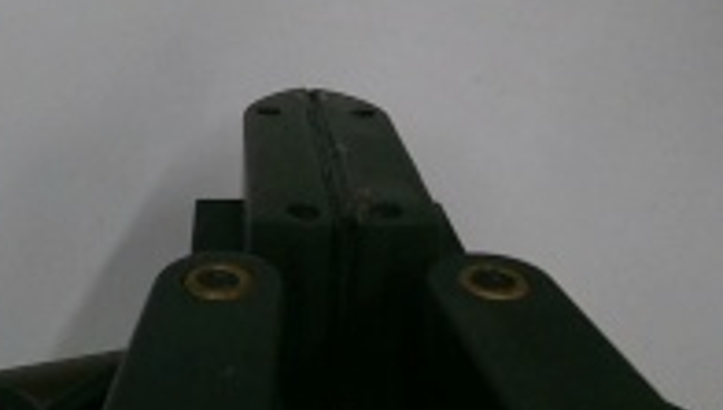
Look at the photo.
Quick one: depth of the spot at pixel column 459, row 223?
The spot at pixel column 459, row 223 has a depth from the camera of 5.1 in.
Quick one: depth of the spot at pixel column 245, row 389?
The spot at pixel column 245, row 389 has a depth from the camera of 2.3 in.
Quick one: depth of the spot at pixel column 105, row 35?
The spot at pixel column 105, row 35 has a depth from the camera of 5.0 in.
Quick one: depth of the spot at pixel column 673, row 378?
The spot at pixel column 673, row 378 has a depth from the camera of 5.0 in.
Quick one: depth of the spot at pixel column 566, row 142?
The spot at pixel column 566, row 142 has a depth from the camera of 5.5 in.
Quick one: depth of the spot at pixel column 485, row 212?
The spot at pixel column 485, row 212 has a depth from the camera of 5.1 in.
